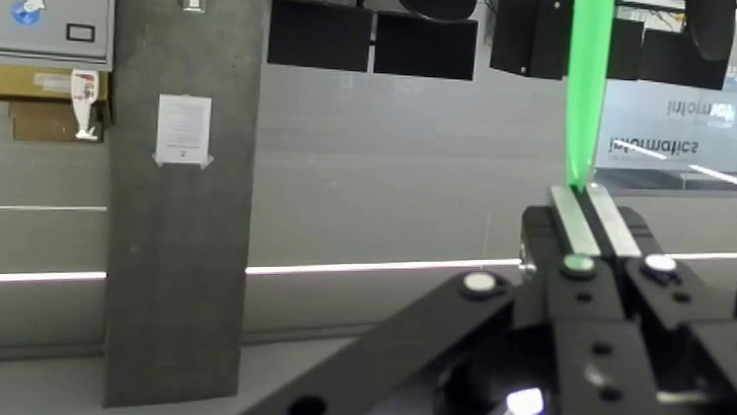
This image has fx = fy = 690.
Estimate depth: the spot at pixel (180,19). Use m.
I'd estimate 2.85 m.

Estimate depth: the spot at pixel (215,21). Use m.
I'd estimate 2.88 m.

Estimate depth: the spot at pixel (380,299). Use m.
I'd estimate 4.03 m.

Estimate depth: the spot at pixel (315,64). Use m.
I'd estimate 3.29 m.

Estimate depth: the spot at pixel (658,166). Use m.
I'd estimate 4.31 m.

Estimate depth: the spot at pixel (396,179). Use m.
I'd estimate 3.80 m.

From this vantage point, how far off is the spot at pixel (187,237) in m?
3.14 m from the camera.

